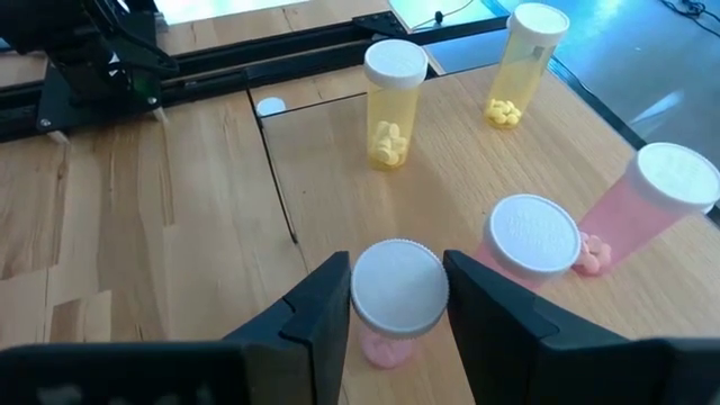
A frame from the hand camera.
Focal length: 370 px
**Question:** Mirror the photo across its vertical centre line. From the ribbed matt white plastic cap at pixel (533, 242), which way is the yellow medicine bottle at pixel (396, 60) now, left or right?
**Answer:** right

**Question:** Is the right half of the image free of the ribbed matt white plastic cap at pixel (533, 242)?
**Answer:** no

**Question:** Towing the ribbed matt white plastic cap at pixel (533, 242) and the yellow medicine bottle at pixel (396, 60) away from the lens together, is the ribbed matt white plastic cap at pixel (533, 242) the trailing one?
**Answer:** yes

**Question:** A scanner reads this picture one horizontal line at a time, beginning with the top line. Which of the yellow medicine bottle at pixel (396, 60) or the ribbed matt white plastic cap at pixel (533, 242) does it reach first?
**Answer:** the yellow medicine bottle

